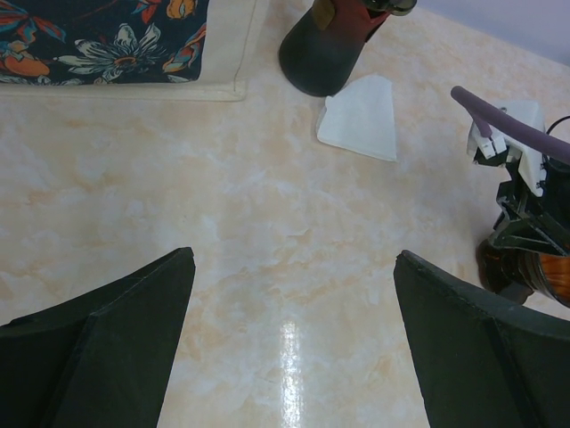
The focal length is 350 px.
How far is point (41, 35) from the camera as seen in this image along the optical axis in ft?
0.710

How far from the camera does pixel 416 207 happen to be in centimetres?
42.8

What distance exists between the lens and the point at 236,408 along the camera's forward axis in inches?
11.36

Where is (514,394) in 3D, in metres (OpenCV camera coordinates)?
(0.044, 0.035, 0.068)

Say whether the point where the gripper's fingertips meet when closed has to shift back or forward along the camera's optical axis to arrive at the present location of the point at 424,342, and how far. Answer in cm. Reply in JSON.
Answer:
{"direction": "back", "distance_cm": 3.5}

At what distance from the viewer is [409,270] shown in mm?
130

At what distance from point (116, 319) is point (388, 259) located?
34.1cm

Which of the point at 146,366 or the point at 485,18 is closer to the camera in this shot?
the point at 146,366

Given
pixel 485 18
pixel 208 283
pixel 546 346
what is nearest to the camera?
pixel 546 346

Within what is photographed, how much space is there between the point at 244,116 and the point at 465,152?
0.324 metres

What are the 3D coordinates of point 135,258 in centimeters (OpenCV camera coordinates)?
(-13.0, 3.7, 29.3)

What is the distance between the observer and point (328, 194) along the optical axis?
384 millimetres

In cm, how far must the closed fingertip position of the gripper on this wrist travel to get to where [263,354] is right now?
19.3

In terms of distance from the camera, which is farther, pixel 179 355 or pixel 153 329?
pixel 179 355

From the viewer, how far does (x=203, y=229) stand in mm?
322

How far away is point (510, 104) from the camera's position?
0.918ft

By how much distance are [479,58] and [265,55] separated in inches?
15.52

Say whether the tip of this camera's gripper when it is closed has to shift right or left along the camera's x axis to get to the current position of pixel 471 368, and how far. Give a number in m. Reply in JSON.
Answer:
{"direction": "right", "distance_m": 0.043}

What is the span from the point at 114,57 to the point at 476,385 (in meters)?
0.291

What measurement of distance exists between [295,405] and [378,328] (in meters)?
0.115

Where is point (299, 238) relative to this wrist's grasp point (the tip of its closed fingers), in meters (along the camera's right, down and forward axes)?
(0.009, 0.005, 0.207)

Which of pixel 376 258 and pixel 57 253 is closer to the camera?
pixel 57 253

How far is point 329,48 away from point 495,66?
0.398m

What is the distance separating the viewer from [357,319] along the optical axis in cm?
35.5

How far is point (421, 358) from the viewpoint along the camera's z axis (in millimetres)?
117

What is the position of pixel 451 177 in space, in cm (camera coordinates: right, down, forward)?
(21.8, -4.9, 46.8)

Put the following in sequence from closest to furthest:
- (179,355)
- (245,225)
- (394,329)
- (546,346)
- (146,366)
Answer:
(546,346) → (146,366) → (179,355) → (245,225) → (394,329)
